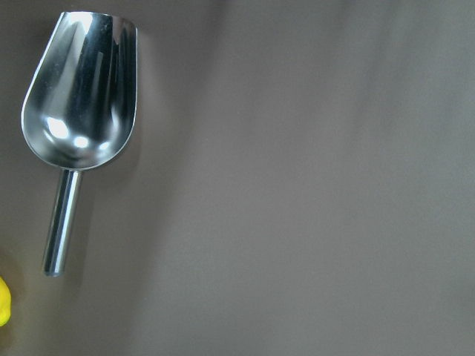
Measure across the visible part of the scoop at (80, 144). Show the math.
Physical size ≈ 8.2 cm
Opposite edges: (21, 122), (113, 157)
Apparent size = √((113 − 21)² + (157 − 122)²) = 98 px
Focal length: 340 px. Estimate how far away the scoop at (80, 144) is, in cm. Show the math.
Distance = focal length × physical size / apparent size = 340 × 8.2 / 98 = 28.4 cm
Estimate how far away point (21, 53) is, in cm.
32.6
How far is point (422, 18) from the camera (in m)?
0.314
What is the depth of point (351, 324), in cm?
35.5
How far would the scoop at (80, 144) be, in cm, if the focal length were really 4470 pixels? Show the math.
Distance = focal length × physical size / apparent size = 4470 × 8.2 / 98 = 374.0 cm
